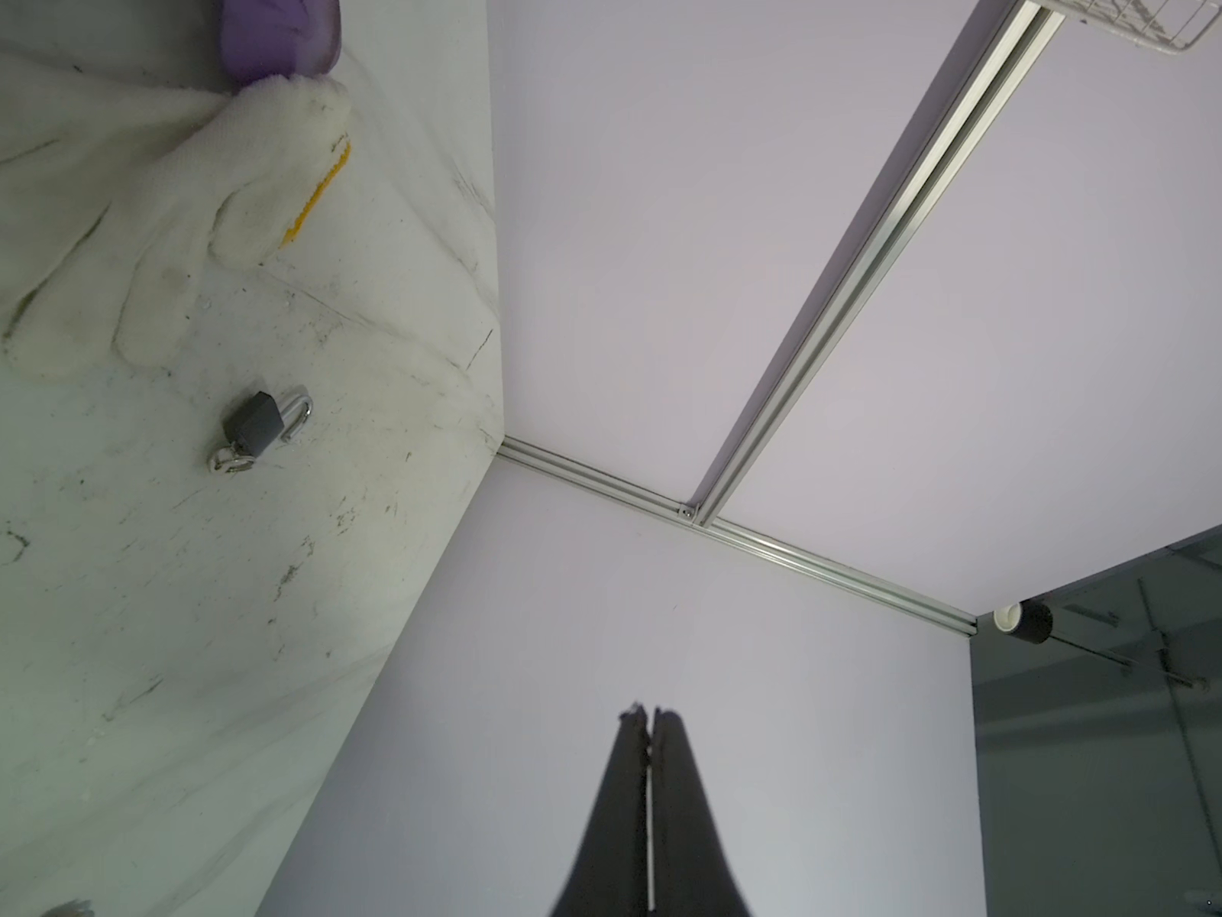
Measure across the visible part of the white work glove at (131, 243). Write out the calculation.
True size ≈ 10.3 cm
Edge pixels: (123, 356), (143, 88)
Size in pixels = √((143 - 123)² + (356 - 88)²) = 269 px
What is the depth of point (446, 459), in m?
0.66
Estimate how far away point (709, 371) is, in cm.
68.7
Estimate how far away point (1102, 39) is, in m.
0.34
